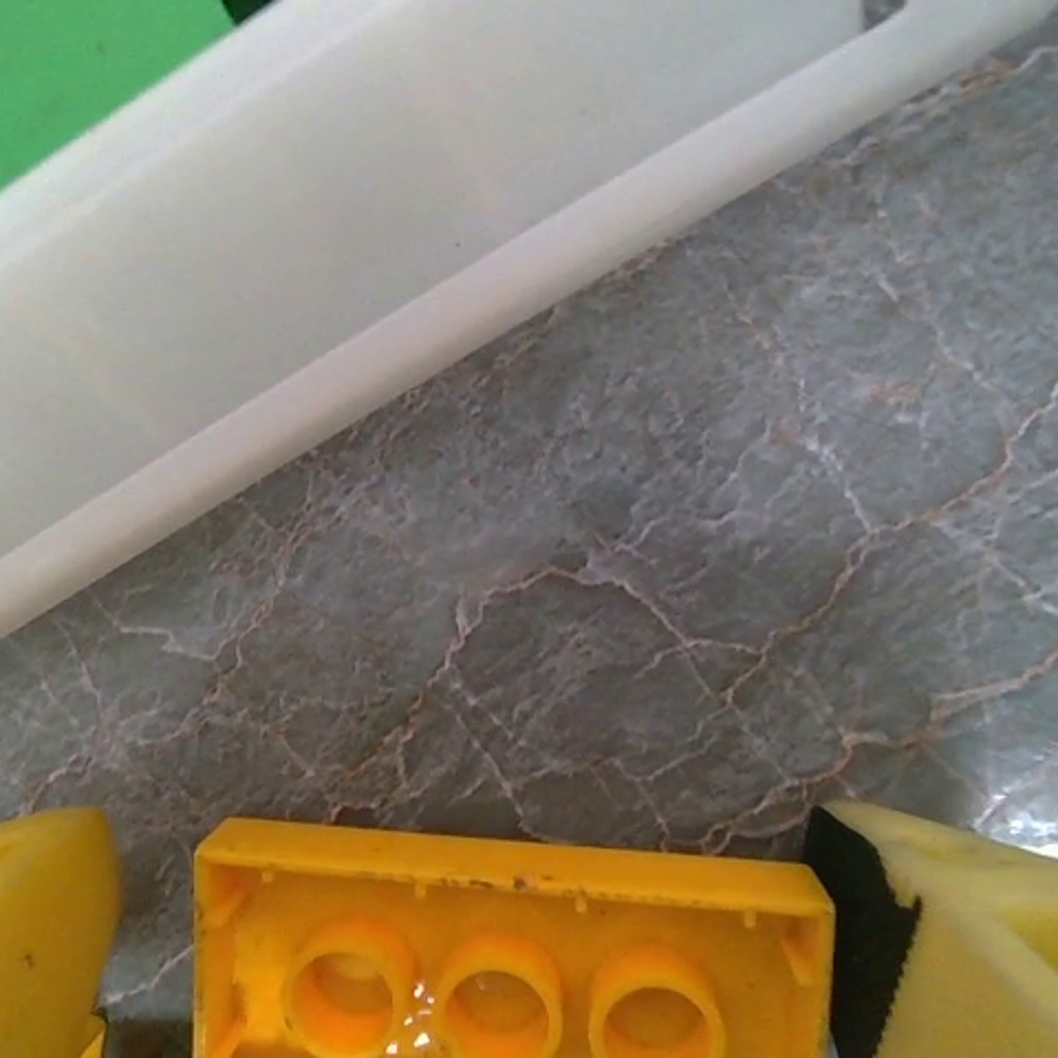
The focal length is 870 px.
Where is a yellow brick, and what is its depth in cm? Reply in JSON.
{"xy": [508, 948], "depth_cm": 8.7}
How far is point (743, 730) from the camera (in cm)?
9.5
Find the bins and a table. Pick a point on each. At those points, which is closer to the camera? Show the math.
Bins: at (309, 287), depth ≈ 5.9 cm
Table: at (816, 441), depth ≈ 9.2 cm
Comparison: 5.9 < 9.2
Closer: bins
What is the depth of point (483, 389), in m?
0.10
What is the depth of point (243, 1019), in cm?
9.4
